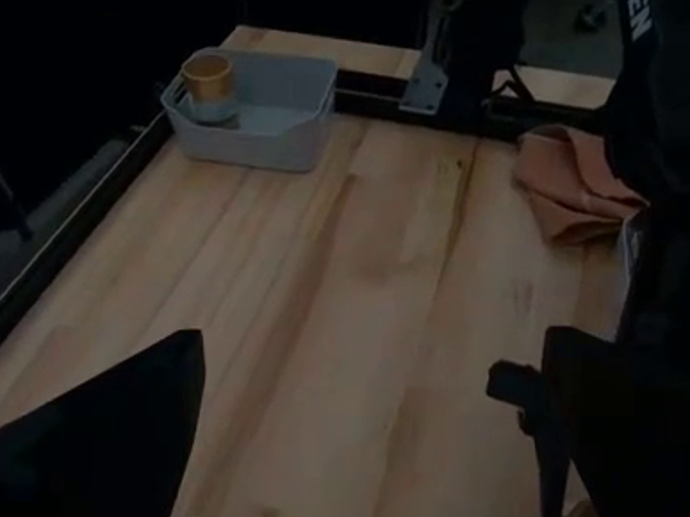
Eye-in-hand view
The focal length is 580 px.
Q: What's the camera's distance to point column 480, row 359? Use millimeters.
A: The depth of point column 480, row 359 is 540 millimeters.
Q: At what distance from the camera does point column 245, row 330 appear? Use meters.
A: In this image, the depth of point column 245, row 330 is roughly 0.563 meters.
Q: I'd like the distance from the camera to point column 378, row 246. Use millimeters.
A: From the viewpoint of this photo, point column 378, row 246 is 632 millimeters away.
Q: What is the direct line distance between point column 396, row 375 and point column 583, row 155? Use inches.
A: Point column 396, row 375 and point column 583, row 155 are 13.8 inches apart.
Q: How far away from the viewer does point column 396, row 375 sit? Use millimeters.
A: The camera sees point column 396, row 375 at a depth of 529 millimeters.
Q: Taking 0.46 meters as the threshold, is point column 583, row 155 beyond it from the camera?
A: Yes.
